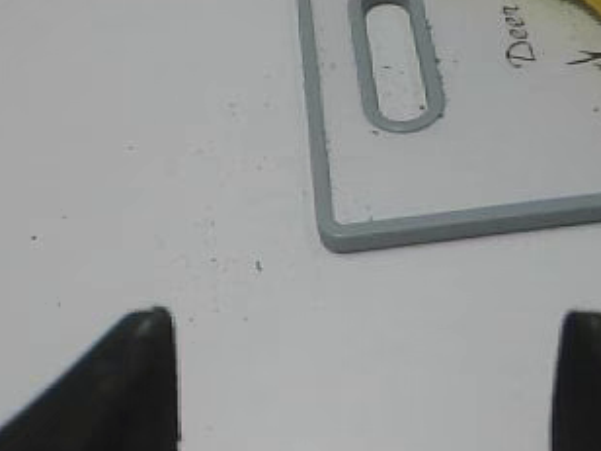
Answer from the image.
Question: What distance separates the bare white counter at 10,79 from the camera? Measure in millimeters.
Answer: Around 503 millimeters

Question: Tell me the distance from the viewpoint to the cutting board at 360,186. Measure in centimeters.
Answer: Around 43.1 centimeters

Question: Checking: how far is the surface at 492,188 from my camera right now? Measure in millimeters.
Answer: Around 422 millimeters

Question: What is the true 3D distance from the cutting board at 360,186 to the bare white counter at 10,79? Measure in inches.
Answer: Around 7.9 inches

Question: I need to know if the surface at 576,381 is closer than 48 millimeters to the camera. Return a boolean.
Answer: False

